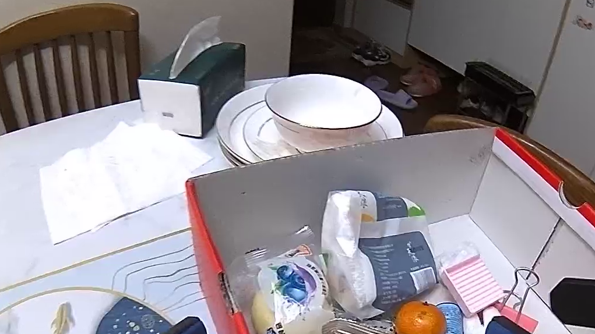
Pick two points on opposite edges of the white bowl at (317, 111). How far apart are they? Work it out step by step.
Actual span ≈ 10.8 cm
Opposite edges: (273, 113), (381, 108)
Span in the image = √((381 − 273)² + (113 − 108)²) = 108 px
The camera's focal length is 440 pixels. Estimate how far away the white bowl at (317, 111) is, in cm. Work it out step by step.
Distance = focal length × actual span / span in the image = 440 × 10.8 / 108 = 44.0 cm
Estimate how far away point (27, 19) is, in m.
0.799
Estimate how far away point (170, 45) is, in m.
1.123
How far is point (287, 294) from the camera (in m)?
0.288
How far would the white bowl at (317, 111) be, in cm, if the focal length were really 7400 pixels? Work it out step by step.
Distance = focal length × actual span / span in the image = 7400 × 10.8 / 108 = 740.0 cm
